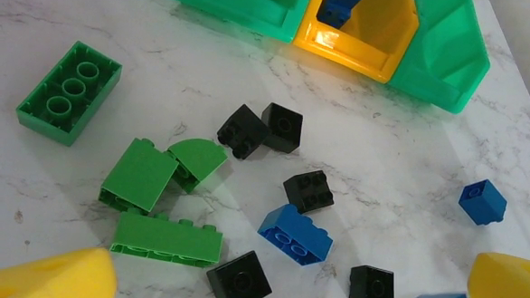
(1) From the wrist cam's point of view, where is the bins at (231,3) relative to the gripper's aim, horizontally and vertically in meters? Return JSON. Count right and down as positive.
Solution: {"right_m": -0.055, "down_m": -0.040}
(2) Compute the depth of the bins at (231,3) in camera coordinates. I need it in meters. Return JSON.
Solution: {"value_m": 0.302}
